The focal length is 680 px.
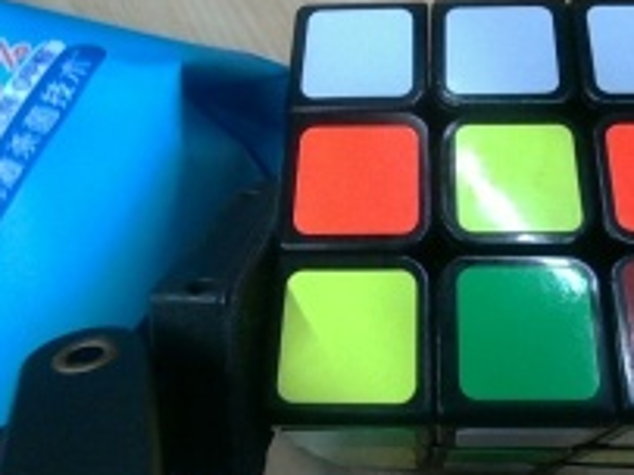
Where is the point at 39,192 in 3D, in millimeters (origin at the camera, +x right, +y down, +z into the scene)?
(-43, -7, 115)

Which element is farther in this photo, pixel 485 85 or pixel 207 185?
pixel 207 185

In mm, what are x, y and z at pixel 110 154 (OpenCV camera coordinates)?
(-33, -14, 117)

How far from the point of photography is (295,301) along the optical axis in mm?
82

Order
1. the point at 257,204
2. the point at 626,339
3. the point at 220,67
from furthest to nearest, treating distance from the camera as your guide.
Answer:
the point at 220,67 > the point at 257,204 > the point at 626,339

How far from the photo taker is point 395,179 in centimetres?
8.5

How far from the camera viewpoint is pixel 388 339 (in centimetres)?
7.8

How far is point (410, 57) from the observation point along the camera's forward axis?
0.092 metres

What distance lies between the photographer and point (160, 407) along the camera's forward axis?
69 mm

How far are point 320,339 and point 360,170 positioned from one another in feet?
0.072

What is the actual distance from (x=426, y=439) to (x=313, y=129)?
0.041 metres

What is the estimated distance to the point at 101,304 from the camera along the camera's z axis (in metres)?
0.109

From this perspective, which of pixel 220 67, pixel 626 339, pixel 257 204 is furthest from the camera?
pixel 220 67

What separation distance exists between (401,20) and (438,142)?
0.068 ft

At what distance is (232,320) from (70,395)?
16 mm

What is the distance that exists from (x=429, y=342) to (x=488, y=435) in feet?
0.042

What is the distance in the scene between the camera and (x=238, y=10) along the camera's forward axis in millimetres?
178

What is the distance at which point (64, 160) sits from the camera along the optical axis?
0.383 ft

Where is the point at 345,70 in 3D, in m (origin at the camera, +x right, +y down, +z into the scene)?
(0.004, -0.023, 0.093)

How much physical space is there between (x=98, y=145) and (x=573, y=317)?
81 millimetres

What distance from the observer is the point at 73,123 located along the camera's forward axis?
0.119 metres

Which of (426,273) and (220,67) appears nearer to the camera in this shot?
(426,273)
